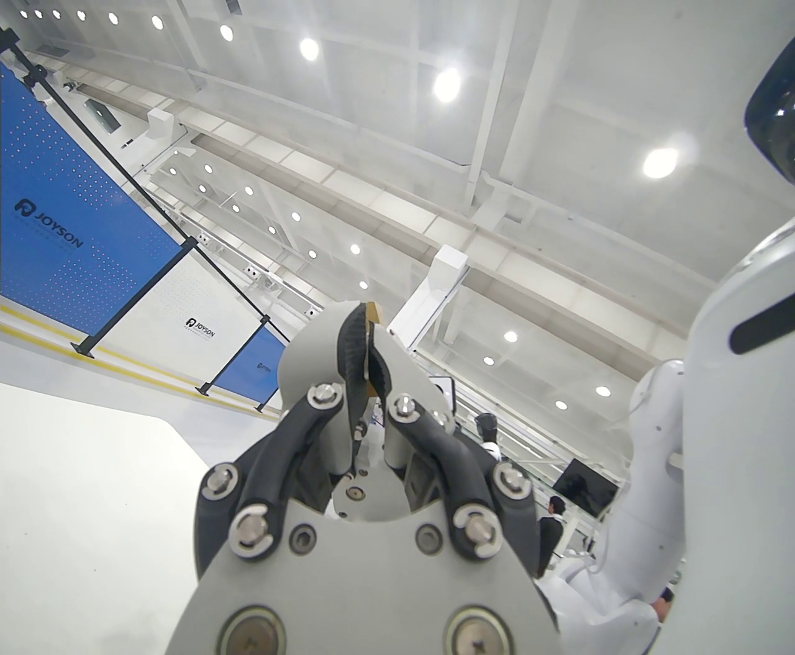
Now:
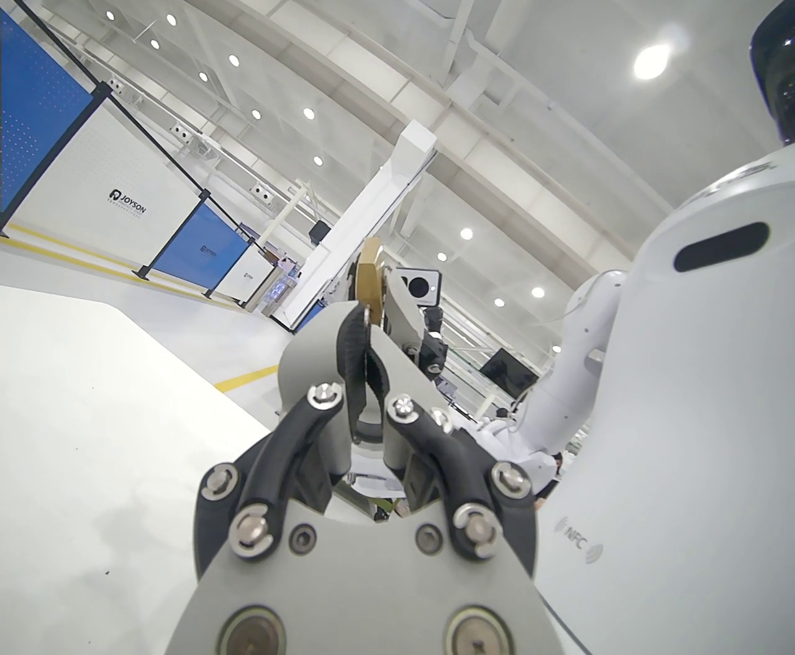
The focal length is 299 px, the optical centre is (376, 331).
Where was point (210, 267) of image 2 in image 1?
[264, 382]
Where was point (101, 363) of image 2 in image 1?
[138, 478]
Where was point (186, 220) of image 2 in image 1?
[247, 341]
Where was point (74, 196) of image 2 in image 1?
[157, 324]
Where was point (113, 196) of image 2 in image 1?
[189, 323]
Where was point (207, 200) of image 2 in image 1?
[267, 323]
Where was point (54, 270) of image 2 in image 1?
[127, 386]
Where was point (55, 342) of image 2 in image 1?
[101, 454]
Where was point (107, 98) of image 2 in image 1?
[193, 248]
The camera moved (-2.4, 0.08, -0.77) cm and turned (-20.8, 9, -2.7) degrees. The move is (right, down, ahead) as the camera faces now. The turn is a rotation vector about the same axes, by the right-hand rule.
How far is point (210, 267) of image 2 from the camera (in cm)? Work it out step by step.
Match in image 1: (264, 382)
Lens distortion: small
Without the rotation = (264, 382) rotated by (20.8, -9, 2.7) degrees = (205, 265)
Disparity in x = 205 - 210 = -5 px, too small to triangulate
Depth ≈ 394.2 cm
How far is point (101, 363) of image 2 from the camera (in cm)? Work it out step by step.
Match in image 1: (138, 478)
Lens distortion: too large to triangulate
Depth ≈ 42.8 cm
